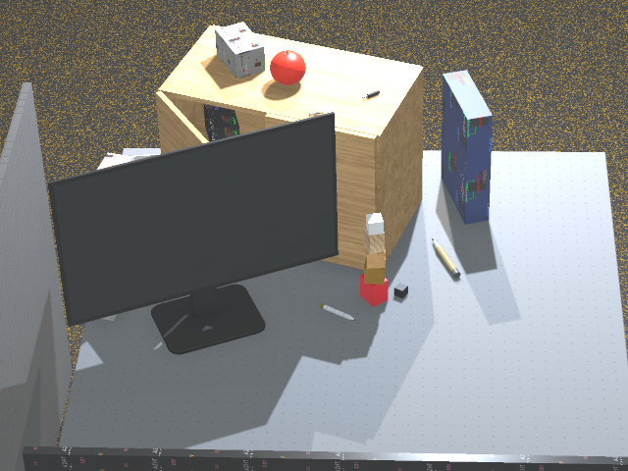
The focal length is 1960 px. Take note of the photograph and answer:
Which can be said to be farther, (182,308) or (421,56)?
(421,56)

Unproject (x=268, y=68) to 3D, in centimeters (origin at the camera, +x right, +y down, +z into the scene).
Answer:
(-10.2, -37.4, 437.0)

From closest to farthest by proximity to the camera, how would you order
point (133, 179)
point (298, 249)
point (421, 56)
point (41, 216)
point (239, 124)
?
point (133, 179)
point (298, 249)
point (239, 124)
point (41, 216)
point (421, 56)

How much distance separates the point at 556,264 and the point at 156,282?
911 mm

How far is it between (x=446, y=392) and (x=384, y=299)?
319mm

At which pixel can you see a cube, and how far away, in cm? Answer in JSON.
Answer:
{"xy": [374, 224], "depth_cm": 416.1}

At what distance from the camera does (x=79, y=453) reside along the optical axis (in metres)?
3.67

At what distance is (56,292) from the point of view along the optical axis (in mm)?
5033

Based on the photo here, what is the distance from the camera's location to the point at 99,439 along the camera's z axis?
3.99m

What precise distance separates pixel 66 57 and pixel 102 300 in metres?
2.50

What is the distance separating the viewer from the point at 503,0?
21.923ft

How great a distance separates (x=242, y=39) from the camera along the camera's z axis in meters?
4.34

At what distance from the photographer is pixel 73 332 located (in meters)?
5.40

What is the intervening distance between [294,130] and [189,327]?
1.680 ft

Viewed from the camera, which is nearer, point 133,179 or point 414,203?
point 133,179

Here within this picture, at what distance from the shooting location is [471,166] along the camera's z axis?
14.458 ft

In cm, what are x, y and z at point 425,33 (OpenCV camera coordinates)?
(37.2, -67.3, 653.2)

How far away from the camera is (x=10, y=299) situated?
4477 mm
